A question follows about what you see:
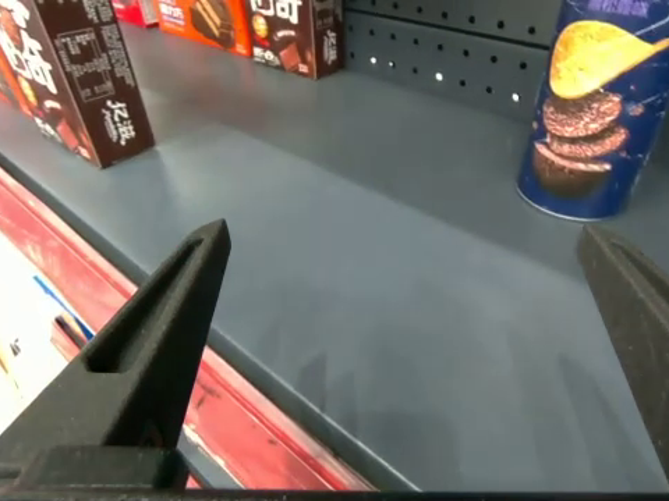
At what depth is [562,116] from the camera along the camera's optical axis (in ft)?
0.793

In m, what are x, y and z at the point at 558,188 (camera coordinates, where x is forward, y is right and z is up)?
(0.270, 0.138, 0.038)

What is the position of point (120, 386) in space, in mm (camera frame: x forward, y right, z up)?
(76, -34, -22)

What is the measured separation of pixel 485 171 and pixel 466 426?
0.196 m

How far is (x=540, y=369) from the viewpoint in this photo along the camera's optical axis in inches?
8.09

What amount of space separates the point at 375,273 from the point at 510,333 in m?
0.077

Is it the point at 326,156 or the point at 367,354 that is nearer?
the point at 367,354

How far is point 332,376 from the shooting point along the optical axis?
204 millimetres

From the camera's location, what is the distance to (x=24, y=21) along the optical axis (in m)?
0.290

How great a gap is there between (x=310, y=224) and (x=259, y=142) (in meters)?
0.102

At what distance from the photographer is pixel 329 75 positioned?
444 millimetres

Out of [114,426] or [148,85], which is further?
[148,85]

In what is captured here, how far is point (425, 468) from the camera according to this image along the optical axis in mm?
175

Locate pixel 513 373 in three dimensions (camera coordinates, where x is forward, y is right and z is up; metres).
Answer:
(0.204, 0.083, -0.057)

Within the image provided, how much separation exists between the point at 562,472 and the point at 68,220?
30.4cm

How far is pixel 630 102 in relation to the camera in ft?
0.712

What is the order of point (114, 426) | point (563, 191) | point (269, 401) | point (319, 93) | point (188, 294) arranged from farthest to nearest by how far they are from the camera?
point (319, 93)
point (563, 191)
point (269, 401)
point (188, 294)
point (114, 426)

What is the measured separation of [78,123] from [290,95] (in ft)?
0.554

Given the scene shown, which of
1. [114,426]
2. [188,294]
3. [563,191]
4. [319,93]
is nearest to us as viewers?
[114,426]

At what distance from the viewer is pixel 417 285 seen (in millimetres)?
245

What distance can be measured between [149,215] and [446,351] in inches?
7.59

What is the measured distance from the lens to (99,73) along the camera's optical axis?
30.5 centimetres

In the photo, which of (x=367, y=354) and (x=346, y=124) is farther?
(x=346, y=124)
